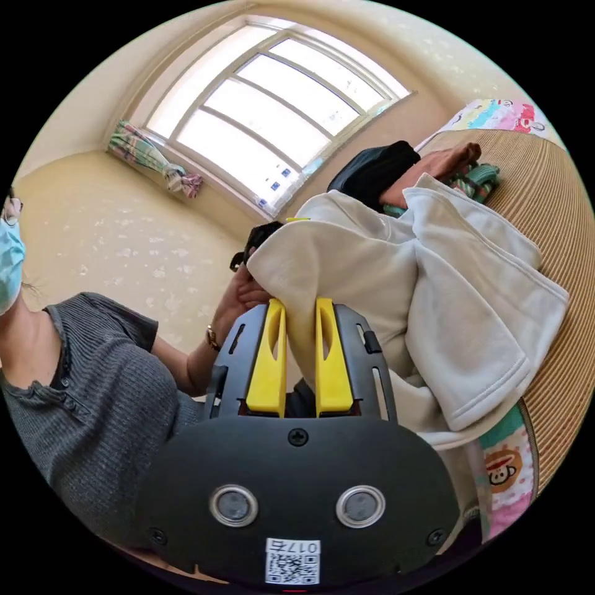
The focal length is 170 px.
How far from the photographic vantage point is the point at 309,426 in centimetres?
4.7
